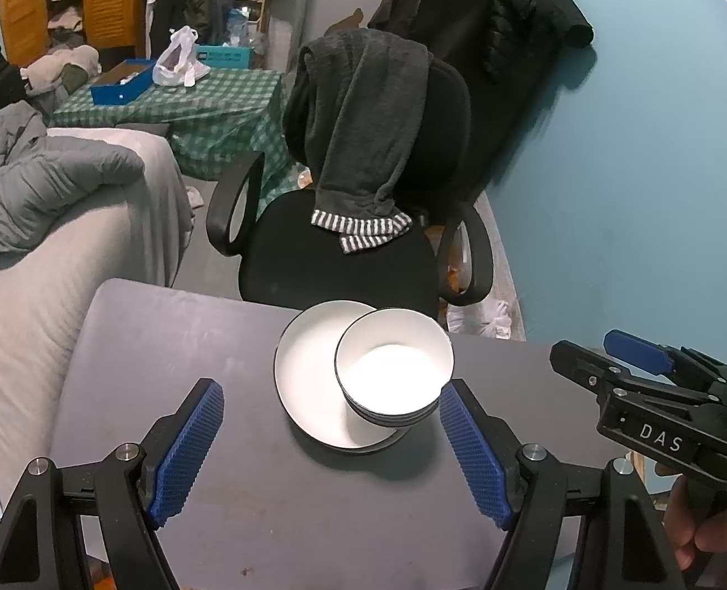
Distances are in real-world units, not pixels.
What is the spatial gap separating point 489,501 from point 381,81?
30.12 inches

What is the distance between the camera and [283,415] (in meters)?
0.37

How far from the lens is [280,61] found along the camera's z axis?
1867 millimetres

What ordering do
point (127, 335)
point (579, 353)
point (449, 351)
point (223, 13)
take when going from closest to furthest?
point (579, 353) < point (449, 351) < point (127, 335) < point (223, 13)

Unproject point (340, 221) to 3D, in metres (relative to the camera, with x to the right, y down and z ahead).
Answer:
(-0.053, -0.177, 0.805)

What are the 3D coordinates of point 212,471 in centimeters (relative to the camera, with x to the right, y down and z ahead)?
(-16.1, 19.6, 31.0)

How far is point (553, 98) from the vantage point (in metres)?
0.76

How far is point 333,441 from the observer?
33.0 cm

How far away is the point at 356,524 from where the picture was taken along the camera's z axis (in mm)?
322

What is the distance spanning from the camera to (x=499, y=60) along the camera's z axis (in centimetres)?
68.7

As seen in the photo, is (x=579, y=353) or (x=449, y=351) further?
(x=449, y=351)

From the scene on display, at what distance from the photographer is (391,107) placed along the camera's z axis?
0.68m

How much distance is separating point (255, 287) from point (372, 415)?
1.547 ft

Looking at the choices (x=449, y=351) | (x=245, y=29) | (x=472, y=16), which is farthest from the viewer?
(x=245, y=29)

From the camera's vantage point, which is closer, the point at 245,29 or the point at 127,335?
the point at 127,335

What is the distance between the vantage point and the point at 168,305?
38.9cm

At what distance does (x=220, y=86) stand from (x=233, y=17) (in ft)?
1.69

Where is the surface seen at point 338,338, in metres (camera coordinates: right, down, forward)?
(-0.030, 0.052, 0.407)

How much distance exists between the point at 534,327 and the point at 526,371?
41.9 centimetres

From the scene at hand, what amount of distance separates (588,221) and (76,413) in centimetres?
101.6

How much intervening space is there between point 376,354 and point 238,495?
218mm

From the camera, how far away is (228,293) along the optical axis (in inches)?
45.64
